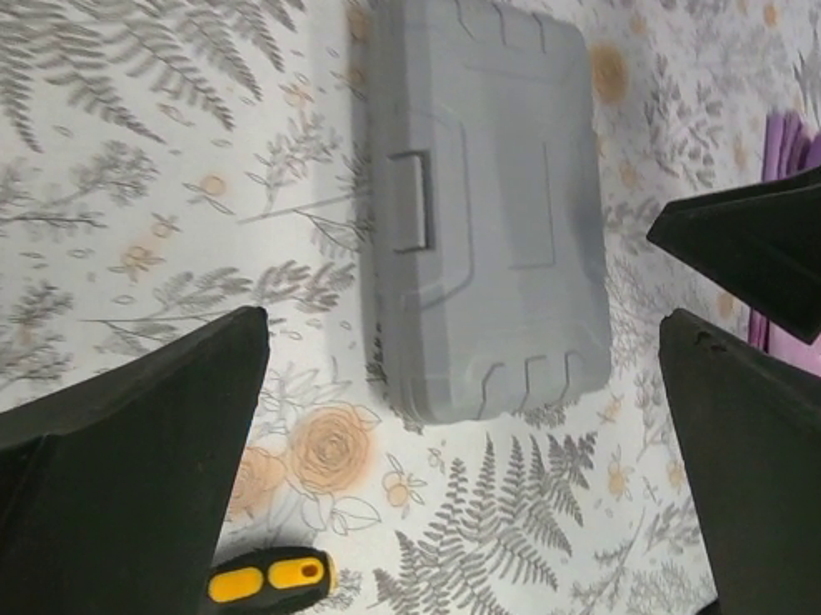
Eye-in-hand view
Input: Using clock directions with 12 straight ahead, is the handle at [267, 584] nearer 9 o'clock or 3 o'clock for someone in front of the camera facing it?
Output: 3 o'clock
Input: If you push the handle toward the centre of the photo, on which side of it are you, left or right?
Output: left
